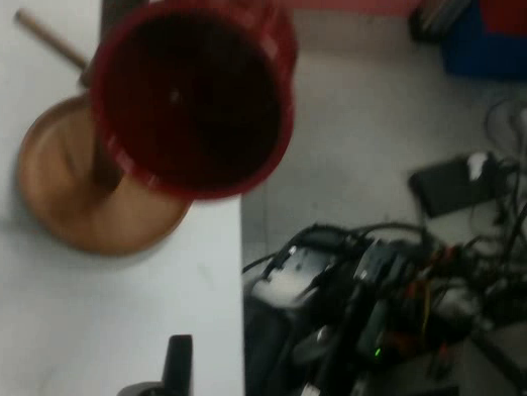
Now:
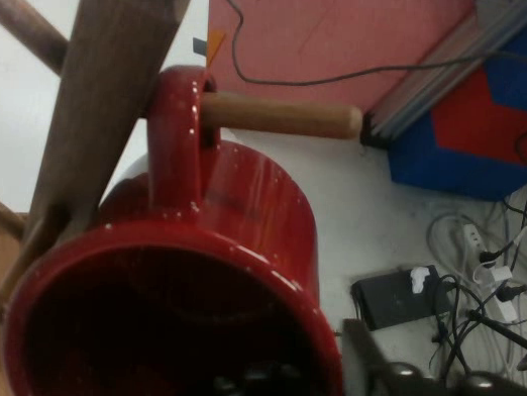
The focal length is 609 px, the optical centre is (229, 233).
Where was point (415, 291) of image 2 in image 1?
[472, 177]
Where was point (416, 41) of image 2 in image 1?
out of view
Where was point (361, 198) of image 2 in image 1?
[415, 94]
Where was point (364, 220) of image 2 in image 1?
[419, 115]
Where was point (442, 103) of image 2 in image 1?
out of view
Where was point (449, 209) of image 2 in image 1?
[506, 96]
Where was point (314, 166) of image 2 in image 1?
[365, 68]
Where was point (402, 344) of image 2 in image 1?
[462, 229]
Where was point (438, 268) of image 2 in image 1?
[497, 154]
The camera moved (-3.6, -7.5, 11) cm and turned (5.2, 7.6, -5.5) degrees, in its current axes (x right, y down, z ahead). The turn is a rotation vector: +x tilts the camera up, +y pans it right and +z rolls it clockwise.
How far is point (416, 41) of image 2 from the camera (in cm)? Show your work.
In image 1: out of view, so can't triangulate
Depth ≈ 117.4 cm
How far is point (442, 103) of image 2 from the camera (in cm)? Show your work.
In image 1: out of view, so can't triangulate
Depth ≈ 125.9 cm
